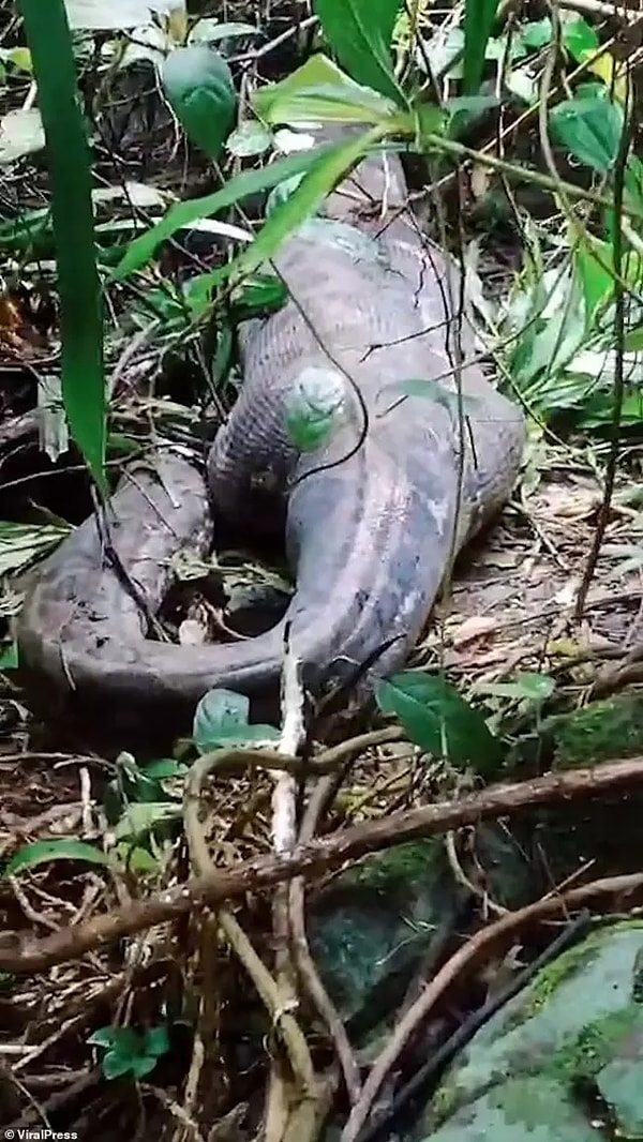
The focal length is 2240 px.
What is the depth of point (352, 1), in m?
2.591
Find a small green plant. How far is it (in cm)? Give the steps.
Location: (439, 720)
Edge pixels: (383, 679), (499, 764)
Size in the image = √((499 - 383)² + (764 - 679)²) = 144 px
Real size ≈ 19.6 cm
Depth = focal length · real size / size in the image = 2240 · 19.6 / 144 = 304.9 cm
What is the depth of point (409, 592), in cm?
450.3
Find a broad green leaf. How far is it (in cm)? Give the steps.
Location: (218, 205)
Edge pixels: (111, 273), (338, 143)
Size in the image = √((338 - 111)² + (273 - 143)²) = 262 px
Real size ≈ 30.5 cm
Depth = focal length · real size / size in the image = 2240 · 30.5 / 262 = 260.8 cm
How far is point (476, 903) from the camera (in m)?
3.026
